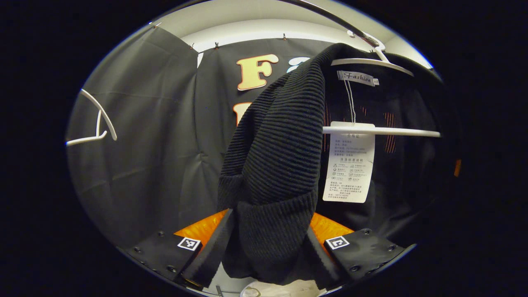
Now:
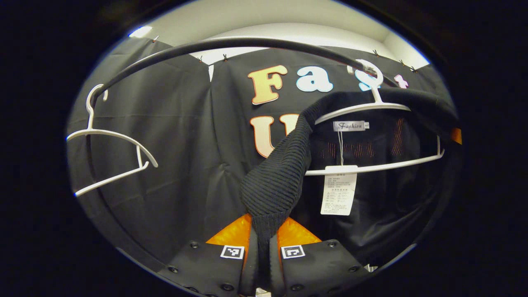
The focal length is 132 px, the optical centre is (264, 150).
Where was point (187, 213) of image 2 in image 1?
[158, 205]
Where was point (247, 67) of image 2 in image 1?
[238, 55]
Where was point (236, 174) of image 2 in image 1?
[214, 166]
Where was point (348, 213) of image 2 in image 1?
[363, 199]
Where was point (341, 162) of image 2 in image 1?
[353, 118]
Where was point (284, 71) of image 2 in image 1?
[275, 59]
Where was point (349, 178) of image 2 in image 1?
[365, 143]
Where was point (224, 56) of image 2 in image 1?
[216, 44]
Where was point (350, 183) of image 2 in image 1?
[367, 151]
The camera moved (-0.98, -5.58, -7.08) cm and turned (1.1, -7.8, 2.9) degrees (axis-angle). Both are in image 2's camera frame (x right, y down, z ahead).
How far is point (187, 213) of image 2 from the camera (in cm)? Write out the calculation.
In image 1: (158, 205)
Lens distortion: too large to triangulate
Estimated depth ≈ 59.1 cm
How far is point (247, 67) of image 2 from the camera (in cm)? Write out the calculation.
In image 1: (238, 55)
Lens distortion: too large to triangulate
Estimated depth ≈ 87.8 cm
